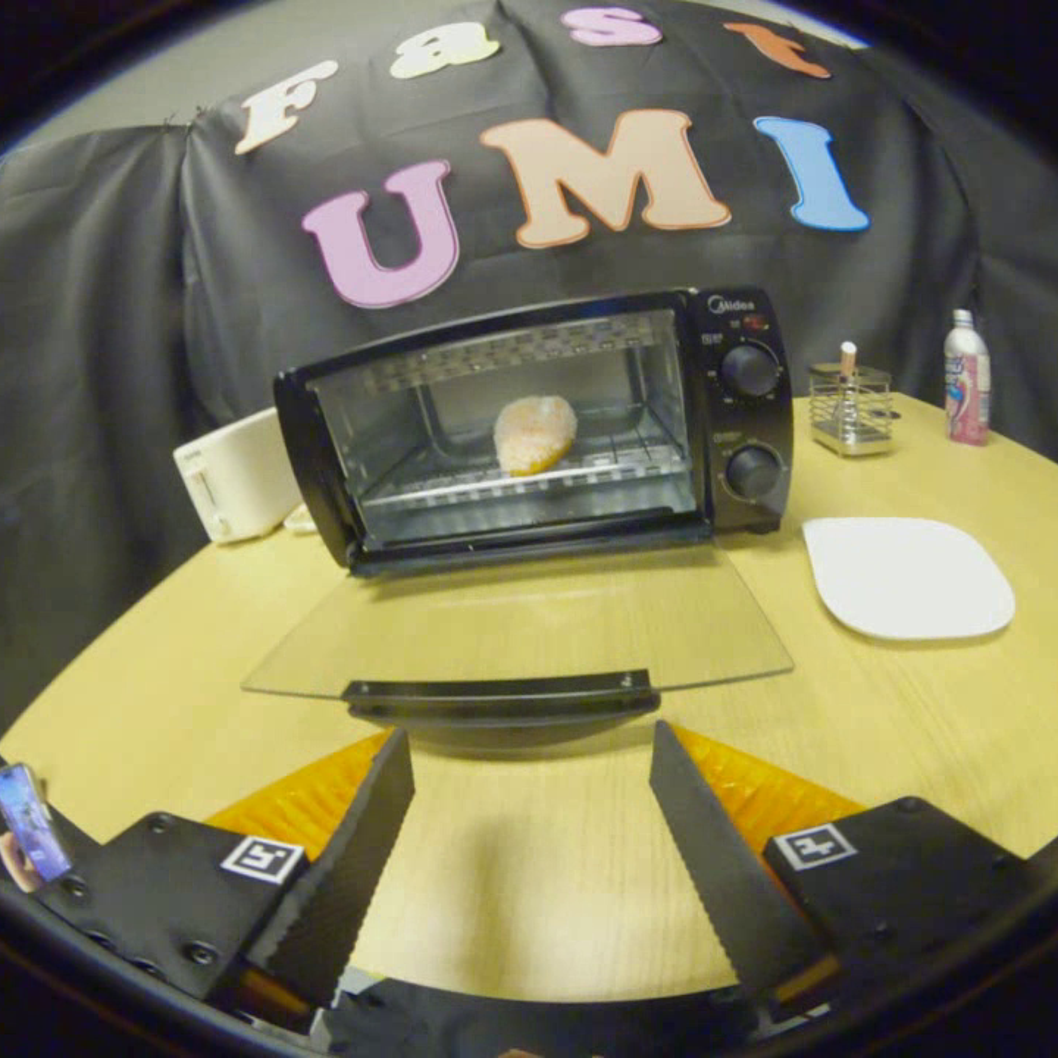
Question: Need the closer of the white plate and the toaster oven to the camera.
A. the toaster oven
B. the white plate
Answer: B

Question: need width of the food @ 538,416
A. 2.9 cm
B. 1.4 cm
C. 11.4 cm
D. 5.7 cm
Answer: D

Question: In this picture, how far from the camera is the food @ 538,416?
A. 65.8 cm
B. 131.2 cm
C. 33.0 cm
D. 16.5 cm
Answer: C

